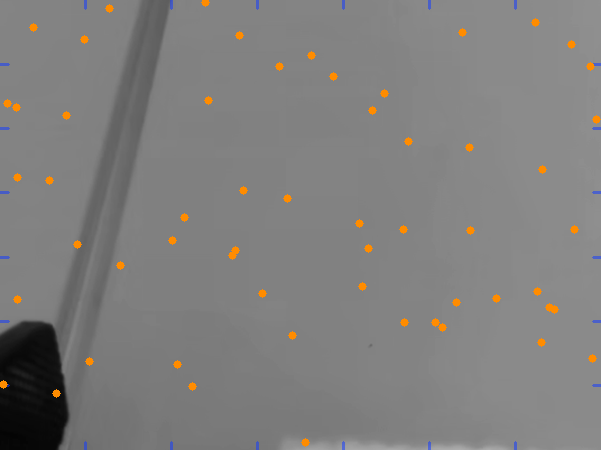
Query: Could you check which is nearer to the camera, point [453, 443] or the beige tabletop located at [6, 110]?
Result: Point [453, 443].
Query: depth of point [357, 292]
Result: 359 millimetres.
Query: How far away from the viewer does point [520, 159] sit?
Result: 391 millimetres.
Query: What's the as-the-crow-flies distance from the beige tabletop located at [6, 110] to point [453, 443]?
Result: 374 millimetres.
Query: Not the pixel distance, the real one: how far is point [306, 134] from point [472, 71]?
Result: 137 millimetres.
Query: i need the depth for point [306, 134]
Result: 398 millimetres.
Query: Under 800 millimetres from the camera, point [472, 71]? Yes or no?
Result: Yes.
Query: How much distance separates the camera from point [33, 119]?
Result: 399 millimetres.
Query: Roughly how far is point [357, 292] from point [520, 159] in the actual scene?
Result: 151 millimetres.
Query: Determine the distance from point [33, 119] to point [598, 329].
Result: 406 millimetres.
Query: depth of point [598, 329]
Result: 352 millimetres.
